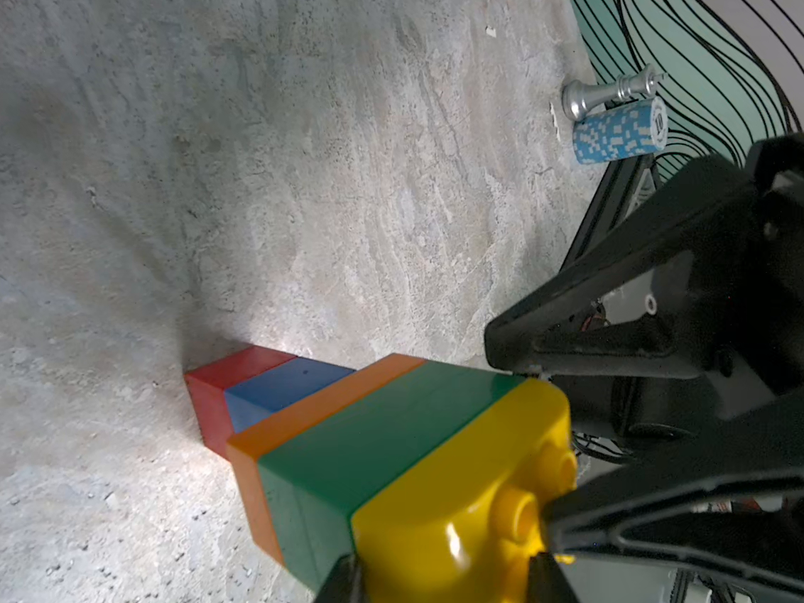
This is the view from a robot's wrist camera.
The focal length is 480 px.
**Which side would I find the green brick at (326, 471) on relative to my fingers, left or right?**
left

